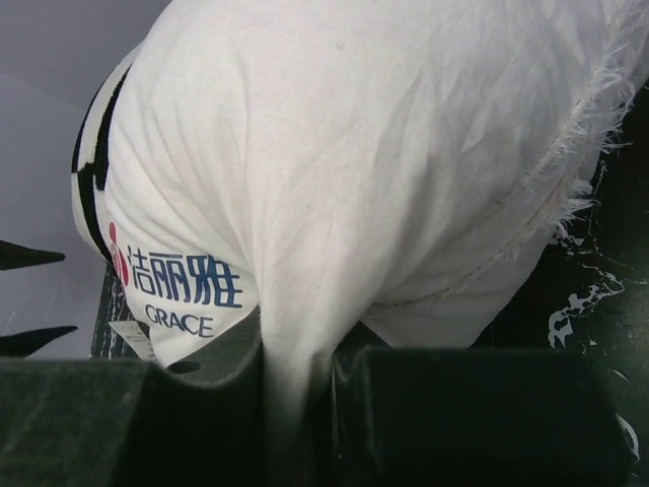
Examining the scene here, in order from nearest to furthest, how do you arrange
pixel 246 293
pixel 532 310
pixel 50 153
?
pixel 246 293 < pixel 532 310 < pixel 50 153

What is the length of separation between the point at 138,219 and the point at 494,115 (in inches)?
5.49

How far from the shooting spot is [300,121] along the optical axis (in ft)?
0.346

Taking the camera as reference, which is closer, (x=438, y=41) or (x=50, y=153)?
(x=438, y=41)

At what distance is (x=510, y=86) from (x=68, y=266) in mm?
924

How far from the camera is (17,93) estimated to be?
77.8cm

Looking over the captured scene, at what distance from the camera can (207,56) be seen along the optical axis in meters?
0.128

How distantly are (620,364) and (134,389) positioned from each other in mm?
322

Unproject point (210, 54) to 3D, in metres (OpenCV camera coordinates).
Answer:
(-0.037, -0.062, 0.127)

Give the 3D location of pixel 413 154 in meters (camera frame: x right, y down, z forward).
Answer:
(0.022, -0.024, 0.102)

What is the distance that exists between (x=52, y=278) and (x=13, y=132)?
0.963ft

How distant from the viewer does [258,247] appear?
0.353ft

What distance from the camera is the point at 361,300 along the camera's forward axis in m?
0.099

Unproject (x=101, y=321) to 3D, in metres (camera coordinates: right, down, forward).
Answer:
(-0.457, 0.151, 0.810)

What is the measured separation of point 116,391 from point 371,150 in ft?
0.266

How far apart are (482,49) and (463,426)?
105mm

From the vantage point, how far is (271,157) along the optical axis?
107 mm

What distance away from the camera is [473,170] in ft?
0.357

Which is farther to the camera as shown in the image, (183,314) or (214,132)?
(183,314)

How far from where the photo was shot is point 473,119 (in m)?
0.107

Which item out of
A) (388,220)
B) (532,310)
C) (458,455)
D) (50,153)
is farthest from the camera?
(50,153)

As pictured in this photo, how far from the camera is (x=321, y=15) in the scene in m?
0.110

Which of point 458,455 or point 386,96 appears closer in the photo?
point 458,455
